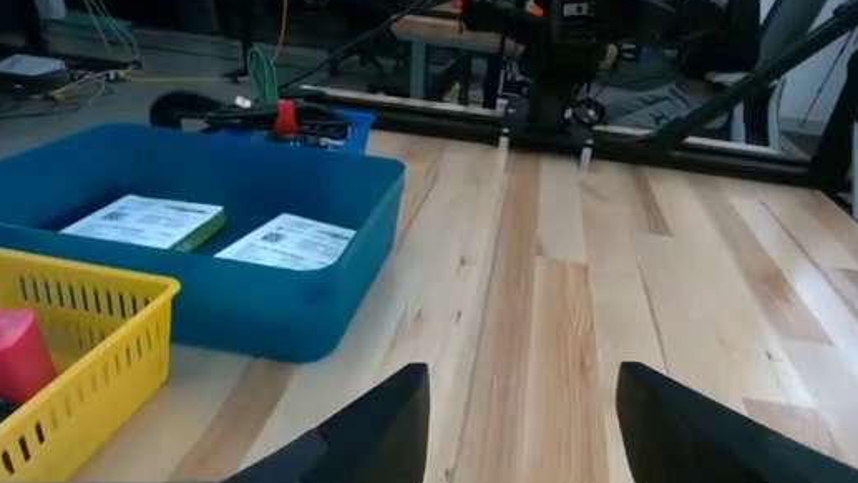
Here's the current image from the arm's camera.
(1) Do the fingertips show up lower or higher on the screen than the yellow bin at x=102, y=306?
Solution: In the picture, the fingertips appear lower than the yellow bin at x=102, y=306.
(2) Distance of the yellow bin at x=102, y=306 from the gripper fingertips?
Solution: Estimated at 28.4 cm.
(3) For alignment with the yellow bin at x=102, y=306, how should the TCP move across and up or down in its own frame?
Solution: Move 21.8 cm left and 5.0 cm down.
